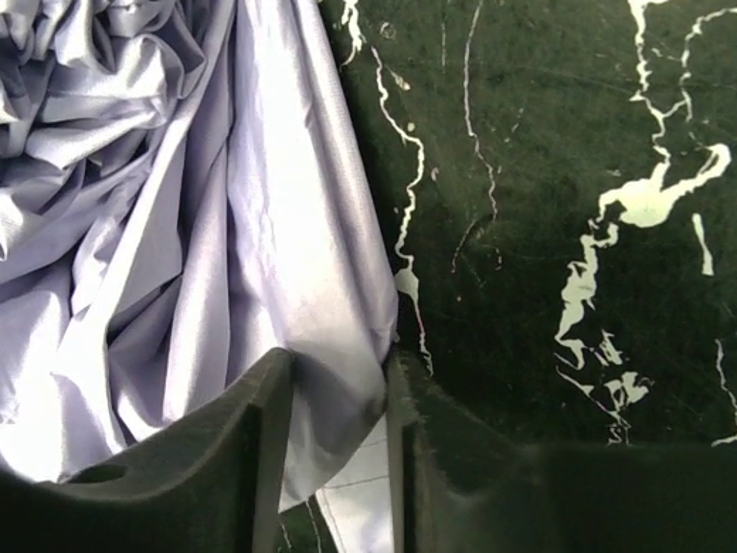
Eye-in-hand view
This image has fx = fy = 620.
Prompt: how far between point (628, 2) and point (397, 138)
Give it in centimeters. Leave out the unit.
Response: 5.1

Prompt: please estimate depth for point (397, 138)
Give it in centimeters. Leave out the unit.
Response: 13.3

Prompt: Looking at this photo, what's the depth of point (131, 370)? Give it in centimeters. Leave out the unit.
Response: 14.3

Prompt: What's the distance from my viewpoint to point (658, 226)? Give it in centimeters. Leave out the unit.
Response: 11.0

Prompt: Determine whether point (498, 437) is positioned farther from the camera than point (447, 318). Yes or no?
Response: No

Prompt: Check if point (628, 2) is closer to camera than point (264, 177). Yes or no?
Response: Yes

